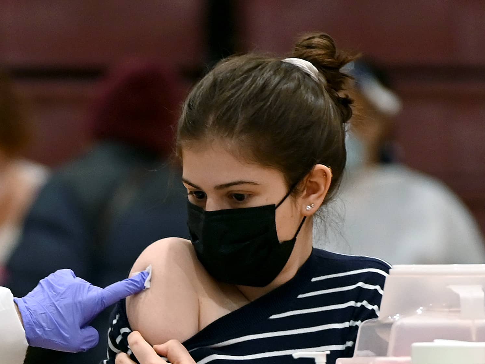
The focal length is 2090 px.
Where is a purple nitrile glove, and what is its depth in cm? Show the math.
Position in the image: (70, 309)
Opposite edges: (24, 327), (150, 275)
Apparent span = √((150 − 24)² + (327 − 275)²) = 136 px
Real span ≈ 18.0 cm
Depth = focal length × real span ÷ apparent span = 2090 × 18.0 ÷ 136 = 276.6 cm
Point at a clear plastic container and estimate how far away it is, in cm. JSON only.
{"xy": [450, 309], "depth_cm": 245.9}
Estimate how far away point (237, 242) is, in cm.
260.7
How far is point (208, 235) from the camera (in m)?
2.609
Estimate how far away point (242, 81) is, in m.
2.610
